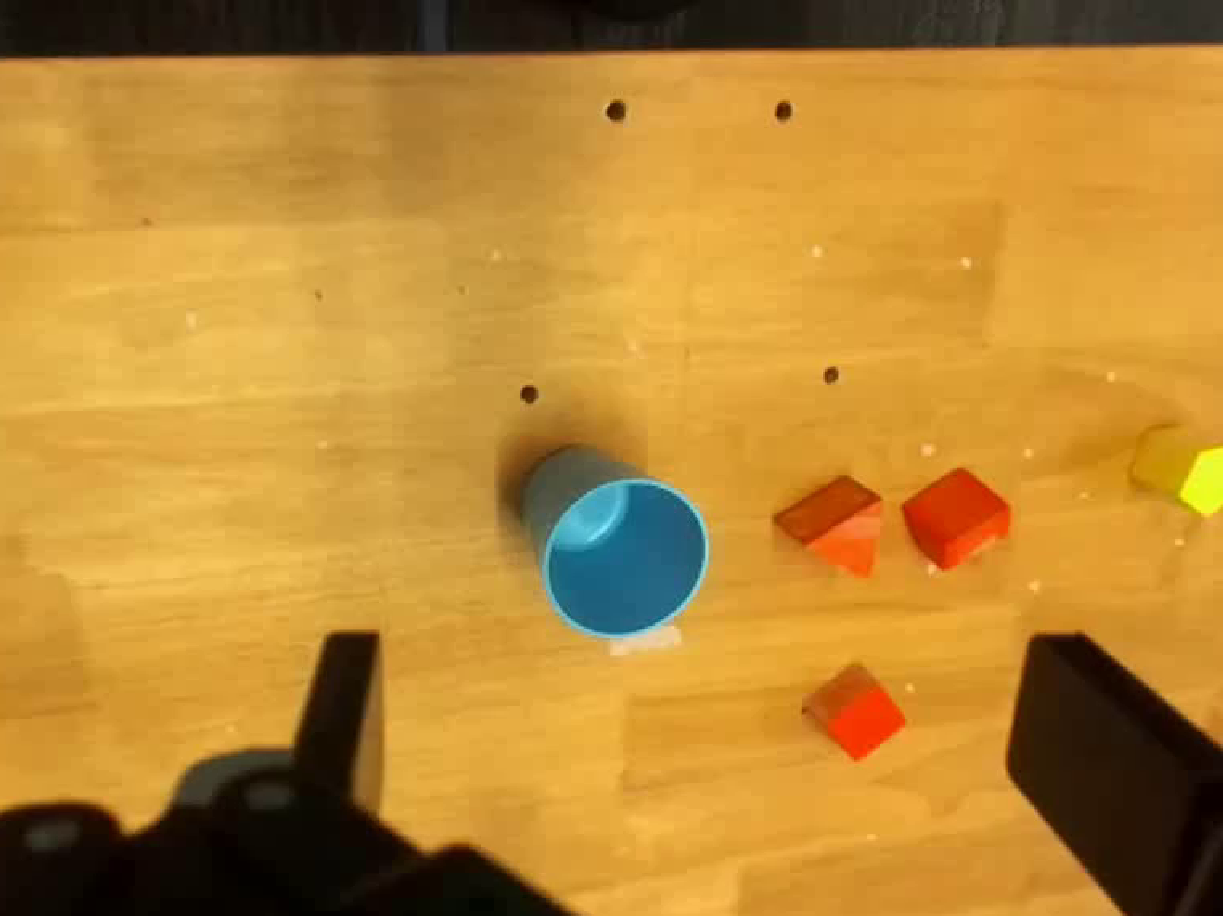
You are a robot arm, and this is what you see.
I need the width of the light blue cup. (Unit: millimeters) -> 92 millimetres
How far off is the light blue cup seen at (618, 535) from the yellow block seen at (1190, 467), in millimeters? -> 322 millimetres
